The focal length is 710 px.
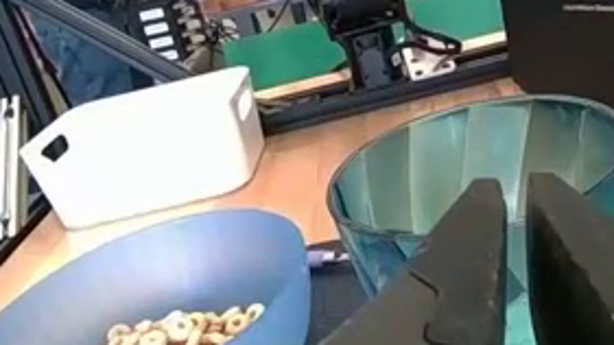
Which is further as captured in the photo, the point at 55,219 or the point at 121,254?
the point at 55,219

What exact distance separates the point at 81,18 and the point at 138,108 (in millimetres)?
109

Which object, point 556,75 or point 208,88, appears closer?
point 556,75

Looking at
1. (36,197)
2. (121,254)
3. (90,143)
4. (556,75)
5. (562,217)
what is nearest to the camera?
(562,217)

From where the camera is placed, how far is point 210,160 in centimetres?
66.1

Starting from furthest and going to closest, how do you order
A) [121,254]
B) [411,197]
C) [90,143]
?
[90,143] > [121,254] > [411,197]

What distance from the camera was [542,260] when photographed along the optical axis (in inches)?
3.43

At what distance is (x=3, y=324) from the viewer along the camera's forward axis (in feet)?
1.328

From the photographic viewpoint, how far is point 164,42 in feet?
7.314

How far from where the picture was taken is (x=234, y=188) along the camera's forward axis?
0.675 metres

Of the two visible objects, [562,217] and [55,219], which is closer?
[562,217]

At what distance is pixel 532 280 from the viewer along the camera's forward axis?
3.69 inches

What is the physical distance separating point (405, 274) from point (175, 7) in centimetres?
222.4

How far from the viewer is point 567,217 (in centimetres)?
8.4

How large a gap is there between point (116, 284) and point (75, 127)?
337 mm

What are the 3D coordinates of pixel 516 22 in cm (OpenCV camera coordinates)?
(19.1, -13.6, 61.7)

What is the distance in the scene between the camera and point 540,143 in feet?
0.724

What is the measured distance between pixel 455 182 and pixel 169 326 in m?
0.251

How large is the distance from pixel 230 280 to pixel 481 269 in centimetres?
42.0

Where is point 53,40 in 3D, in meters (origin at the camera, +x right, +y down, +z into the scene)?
(-0.300, -0.162, 0.906)

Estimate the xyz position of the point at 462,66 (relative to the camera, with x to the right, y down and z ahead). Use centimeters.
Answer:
(17.2, -11.7, 76.3)

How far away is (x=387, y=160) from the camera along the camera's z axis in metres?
0.224

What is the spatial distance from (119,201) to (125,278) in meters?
0.224
